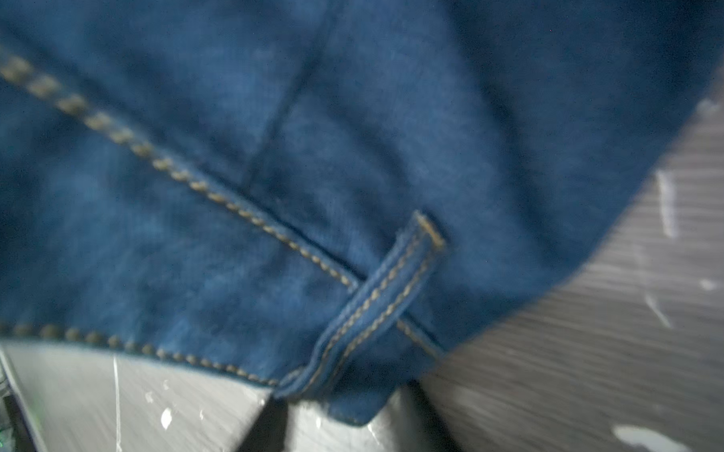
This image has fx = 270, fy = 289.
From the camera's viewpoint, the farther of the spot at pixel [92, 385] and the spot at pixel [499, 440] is the spot at pixel [92, 385].
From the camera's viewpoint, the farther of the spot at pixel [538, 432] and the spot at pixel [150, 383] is the spot at pixel [150, 383].
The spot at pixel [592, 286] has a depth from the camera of 78 millimetres.
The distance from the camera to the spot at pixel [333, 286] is 78 millimetres.
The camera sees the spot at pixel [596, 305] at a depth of 77 millimetres.
